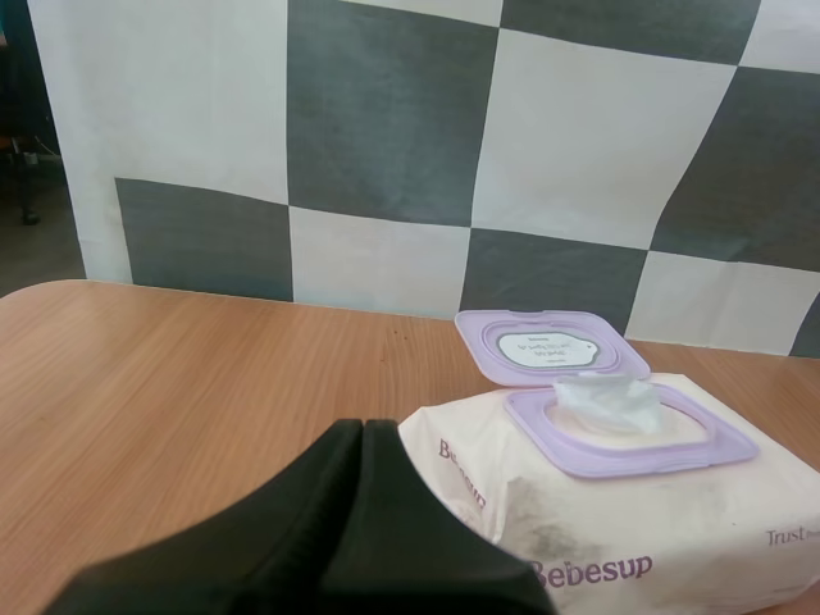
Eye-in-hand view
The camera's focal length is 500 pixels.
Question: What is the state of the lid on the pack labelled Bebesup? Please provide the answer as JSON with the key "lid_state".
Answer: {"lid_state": "open"}

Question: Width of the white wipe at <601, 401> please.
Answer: It's about 2.5 cm across.

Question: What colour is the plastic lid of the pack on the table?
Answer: The plastic lid is light purple.

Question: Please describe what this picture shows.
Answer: The picture shows a pack of wipes resting on a wooden table in front of a checkered backdrop, with a dark gripper visible at the lower edge.

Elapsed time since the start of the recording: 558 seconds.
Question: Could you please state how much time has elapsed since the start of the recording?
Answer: The elapsed time is 558 seconds.

